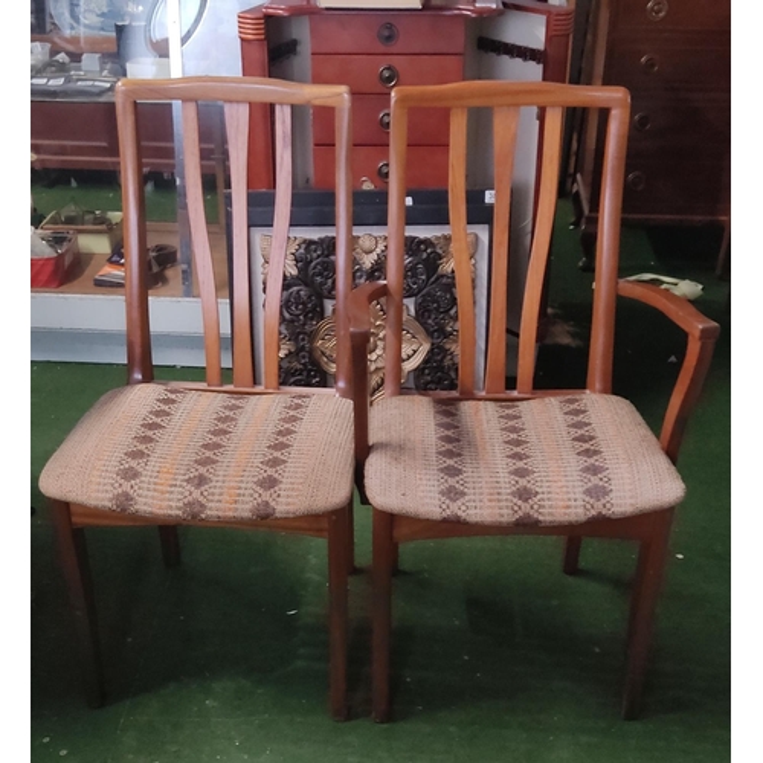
the patterned upholstered seat seen at (516, 461) depth value: 2.10 metres
the chair backrest seen at (501, 228) z distance from camera: 2.30 metres
range to the surface at (141, 322): 2.31 metres
the surface at (611, 186) depth (from camera): 2.25 metres
distance from the chair backrest seen at (501, 228) to the surface at (611, 186): 0.19 metres
